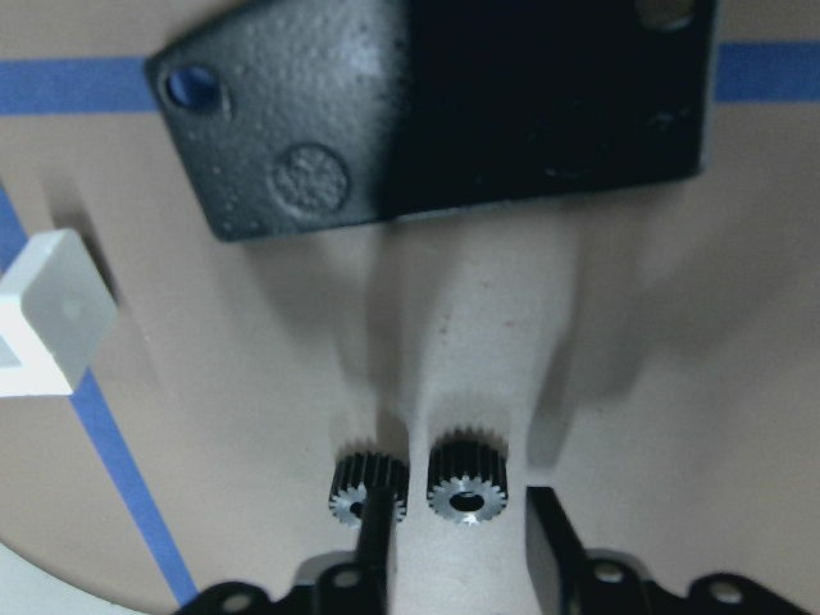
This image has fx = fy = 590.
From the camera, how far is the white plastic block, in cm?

11.6

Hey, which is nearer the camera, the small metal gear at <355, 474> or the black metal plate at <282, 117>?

black metal plate

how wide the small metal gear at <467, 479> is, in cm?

2.0

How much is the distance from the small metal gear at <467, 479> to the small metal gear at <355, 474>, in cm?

3.0

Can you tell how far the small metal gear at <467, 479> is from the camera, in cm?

15.0

